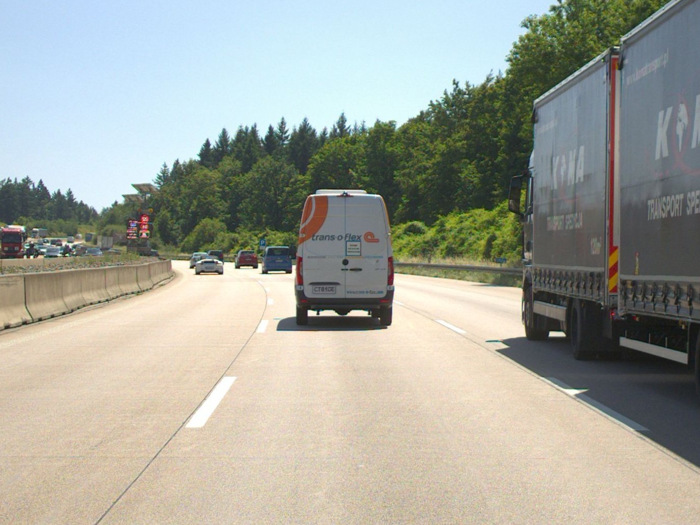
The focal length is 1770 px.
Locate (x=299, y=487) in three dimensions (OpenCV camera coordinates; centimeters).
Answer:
(-33, 147, 1166)

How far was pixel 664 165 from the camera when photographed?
19012mm

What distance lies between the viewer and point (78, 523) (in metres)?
9.98

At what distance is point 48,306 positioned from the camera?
124 feet

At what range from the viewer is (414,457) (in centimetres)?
1344

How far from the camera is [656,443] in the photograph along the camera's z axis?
570 inches

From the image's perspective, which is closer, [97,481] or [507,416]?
[97,481]

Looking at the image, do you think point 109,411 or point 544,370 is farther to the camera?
point 544,370

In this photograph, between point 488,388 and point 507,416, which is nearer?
point 507,416

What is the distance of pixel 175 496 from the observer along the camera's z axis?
11200 mm

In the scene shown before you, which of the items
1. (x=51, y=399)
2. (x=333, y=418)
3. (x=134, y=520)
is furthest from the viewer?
(x=51, y=399)

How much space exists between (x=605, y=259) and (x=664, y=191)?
1892 millimetres

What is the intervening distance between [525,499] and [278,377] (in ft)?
35.4

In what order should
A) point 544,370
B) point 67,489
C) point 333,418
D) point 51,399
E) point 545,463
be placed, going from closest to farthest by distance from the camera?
1. point 67,489
2. point 545,463
3. point 333,418
4. point 51,399
5. point 544,370

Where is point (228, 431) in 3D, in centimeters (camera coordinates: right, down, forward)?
(-105, 145, 1530)

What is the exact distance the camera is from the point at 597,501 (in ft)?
36.1

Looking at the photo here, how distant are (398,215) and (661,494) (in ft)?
72.5

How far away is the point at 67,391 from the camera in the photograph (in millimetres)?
19482

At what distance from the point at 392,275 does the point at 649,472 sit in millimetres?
20789

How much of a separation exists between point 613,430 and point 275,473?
4249 millimetres

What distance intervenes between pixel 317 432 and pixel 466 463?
241cm

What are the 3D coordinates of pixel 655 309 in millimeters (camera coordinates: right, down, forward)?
(3539, 547, 20488)

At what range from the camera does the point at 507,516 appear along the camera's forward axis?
34.1 feet
